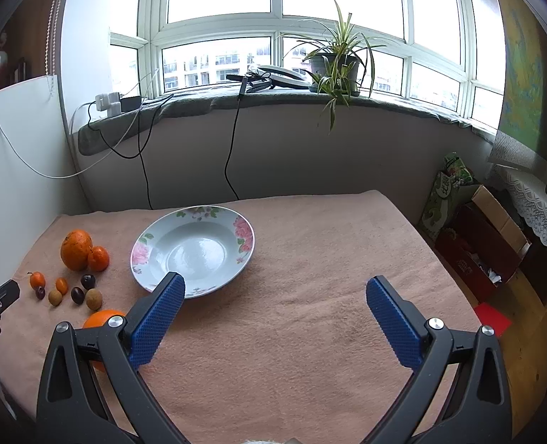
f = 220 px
Work out how far point (334, 142) is from the camera's viewpoint. Roughly 51.3 cm from the viewpoint.
what depth is point (400, 146) at The camera is 53.9 cm from point (400, 146).
At what distance from the camera does point (86, 192) appear? 49.5 cm or so.
Which has the larger depth value, point (148, 220) or point (316, 180)? Probably point (316, 180).
